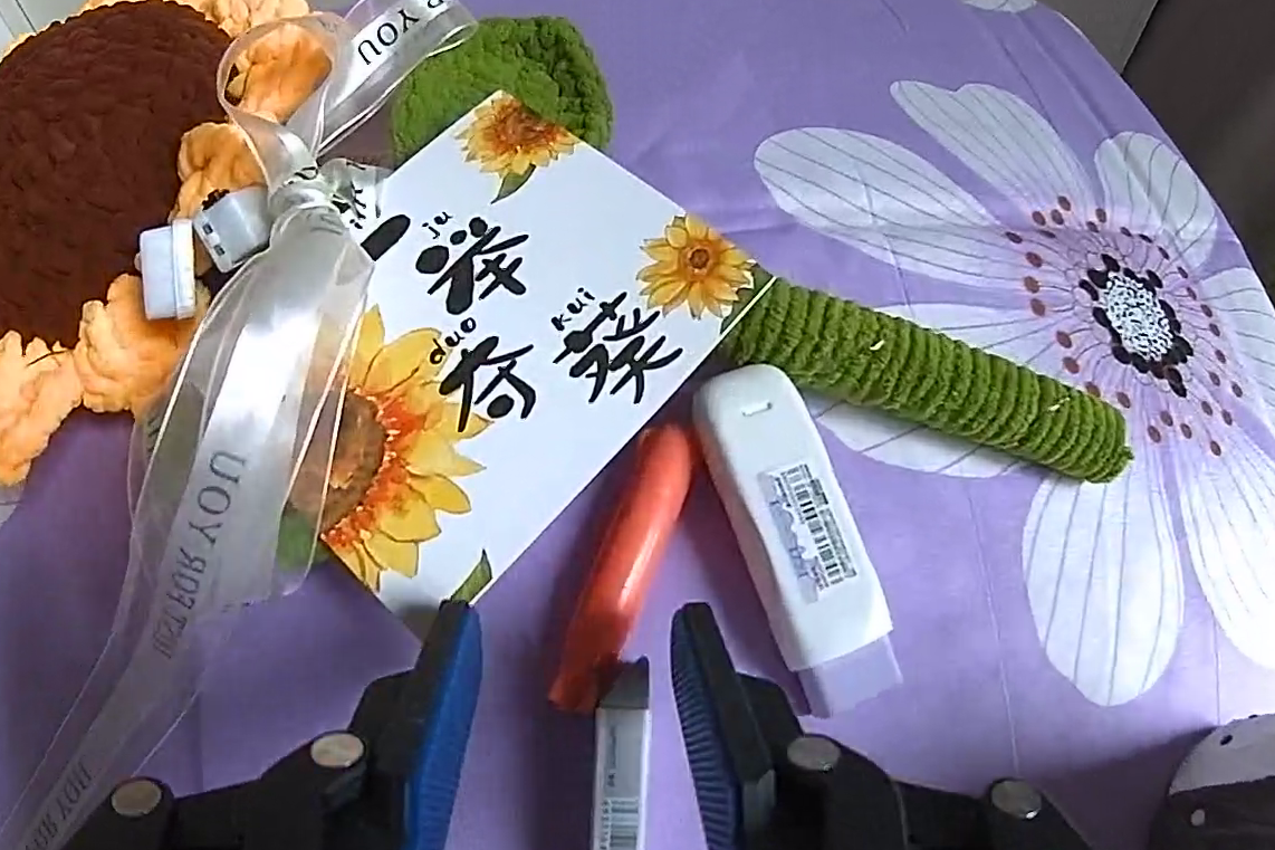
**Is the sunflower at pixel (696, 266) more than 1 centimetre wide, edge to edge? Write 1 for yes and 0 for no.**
1

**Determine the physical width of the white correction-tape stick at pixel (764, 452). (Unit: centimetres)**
2.5 centimetres

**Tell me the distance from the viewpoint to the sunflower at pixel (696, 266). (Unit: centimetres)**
14.5 centimetres

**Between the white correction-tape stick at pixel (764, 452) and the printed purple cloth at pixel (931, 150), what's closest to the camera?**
the white correction-tape stick

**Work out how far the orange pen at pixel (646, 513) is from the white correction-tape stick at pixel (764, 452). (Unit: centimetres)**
2.8 centimetres

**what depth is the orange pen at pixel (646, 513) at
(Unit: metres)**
0.144 metres

